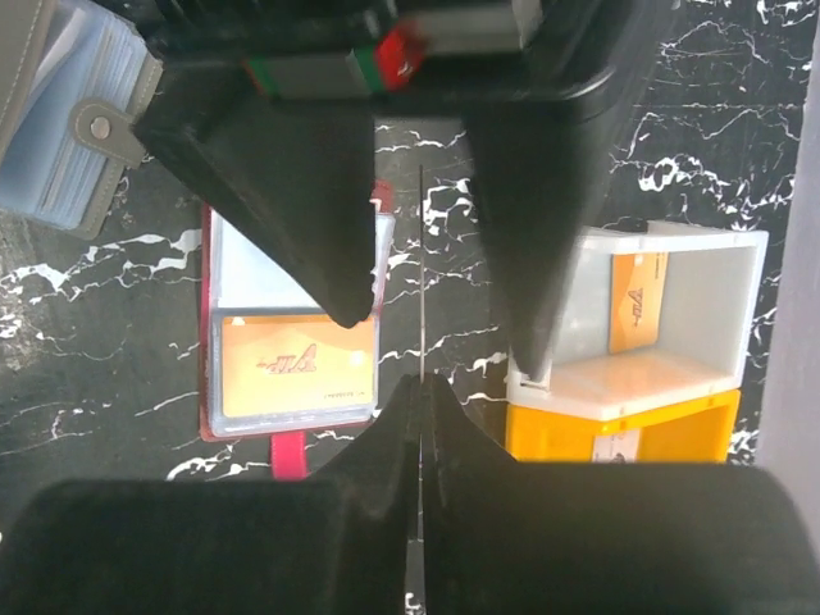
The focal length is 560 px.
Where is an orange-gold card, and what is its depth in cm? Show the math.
Pixel: (299, 361)
Edge pixels: (220, 367), (374, 363)
Span in the image = √((374 - 220)² + (367 - 363)²) = 154 px
Actual span ≈ 8.7 cm
Depth = focal length × actual span / span in the image = 560 × 8.7 / 154 = 31.6 cm
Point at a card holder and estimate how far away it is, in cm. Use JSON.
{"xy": [31, 73], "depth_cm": 19.7}
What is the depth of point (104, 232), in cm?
27.8
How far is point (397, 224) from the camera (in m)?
0.349
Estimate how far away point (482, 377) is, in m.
0.408
